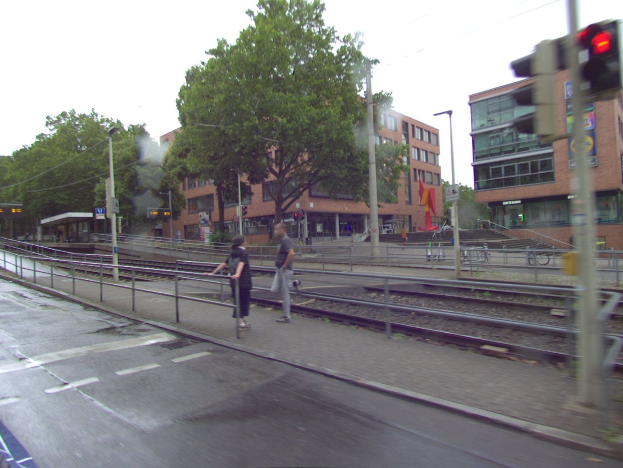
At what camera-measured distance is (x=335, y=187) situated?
31.8 m

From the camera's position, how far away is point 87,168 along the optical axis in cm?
4850

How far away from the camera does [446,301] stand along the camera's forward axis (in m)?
9.85

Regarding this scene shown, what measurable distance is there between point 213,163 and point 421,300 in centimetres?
2422

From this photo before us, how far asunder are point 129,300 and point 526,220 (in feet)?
151

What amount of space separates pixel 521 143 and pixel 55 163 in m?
52.7

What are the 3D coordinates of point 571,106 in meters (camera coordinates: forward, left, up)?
(3.34, -2.19, 1.04)

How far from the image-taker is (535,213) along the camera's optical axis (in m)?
40.1

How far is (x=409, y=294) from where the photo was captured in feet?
34.6

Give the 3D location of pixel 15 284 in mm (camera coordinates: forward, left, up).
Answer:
(13920, 10816, -1794)

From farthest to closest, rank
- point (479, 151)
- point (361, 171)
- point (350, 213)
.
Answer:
point (350, 213) > point (479, 151) > point (361, 171)

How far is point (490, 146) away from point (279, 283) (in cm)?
3985

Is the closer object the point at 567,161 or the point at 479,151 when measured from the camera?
the point at 567,161

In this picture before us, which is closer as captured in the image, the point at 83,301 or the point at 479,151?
the point at 83,301

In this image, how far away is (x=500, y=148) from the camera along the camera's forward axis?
40142 mm

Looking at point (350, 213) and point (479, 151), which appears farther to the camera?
point (350, 213)

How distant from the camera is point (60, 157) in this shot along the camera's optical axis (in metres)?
52.2

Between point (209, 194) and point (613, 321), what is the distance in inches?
1953

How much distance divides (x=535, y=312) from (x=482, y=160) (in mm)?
36521

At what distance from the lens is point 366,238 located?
40.3 metres

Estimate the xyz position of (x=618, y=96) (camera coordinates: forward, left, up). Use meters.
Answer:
(3.29, -2.55, 1.10)

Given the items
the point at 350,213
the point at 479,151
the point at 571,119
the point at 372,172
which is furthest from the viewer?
the point at 350,213

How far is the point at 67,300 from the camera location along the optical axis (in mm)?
10078
